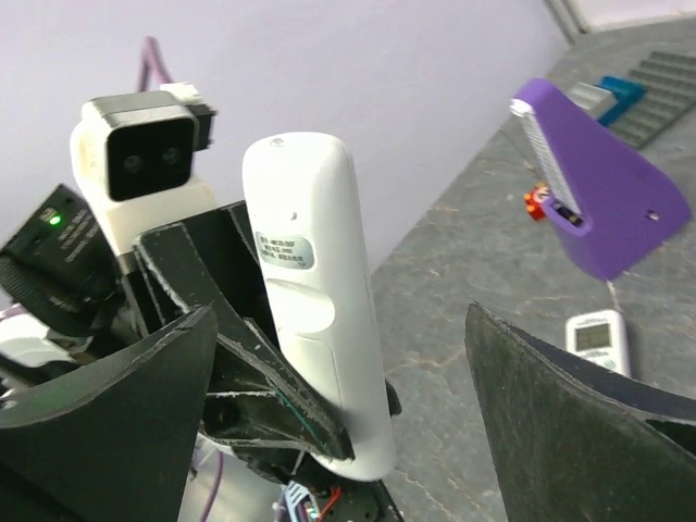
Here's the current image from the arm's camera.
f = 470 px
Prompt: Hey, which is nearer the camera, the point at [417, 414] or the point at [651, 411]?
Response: the point at [651, 411]

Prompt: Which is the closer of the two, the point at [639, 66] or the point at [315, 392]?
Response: the point at [315, 392]

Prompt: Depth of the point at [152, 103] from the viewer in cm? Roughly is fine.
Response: 21 cm

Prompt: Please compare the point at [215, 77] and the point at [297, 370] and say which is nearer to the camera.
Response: the point at [297, 370]

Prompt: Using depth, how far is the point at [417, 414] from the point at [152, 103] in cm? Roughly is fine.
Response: 45 cm

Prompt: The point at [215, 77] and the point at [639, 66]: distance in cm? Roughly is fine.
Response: 58 cm

